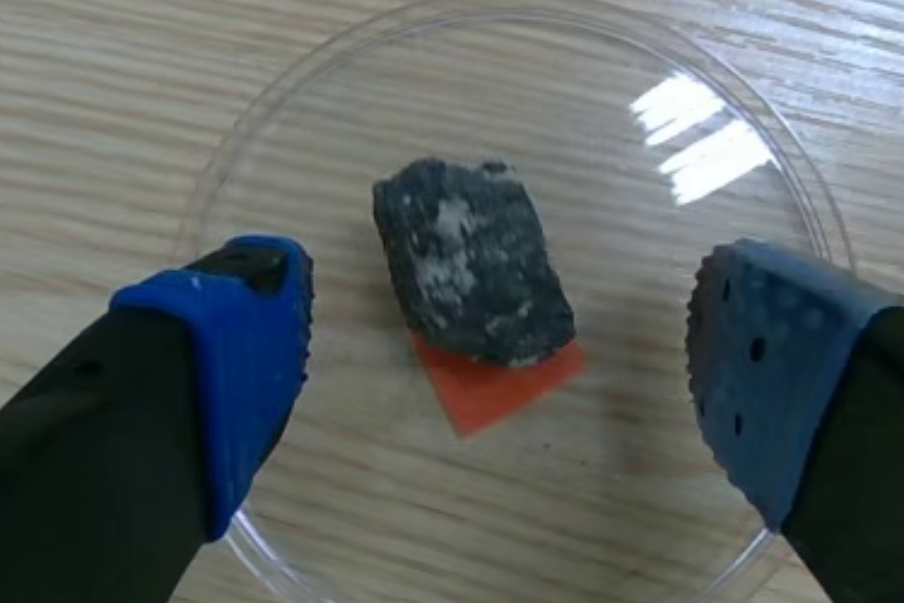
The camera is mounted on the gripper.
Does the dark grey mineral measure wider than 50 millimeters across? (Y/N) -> N.
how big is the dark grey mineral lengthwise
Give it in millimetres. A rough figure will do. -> 29 millimeters.
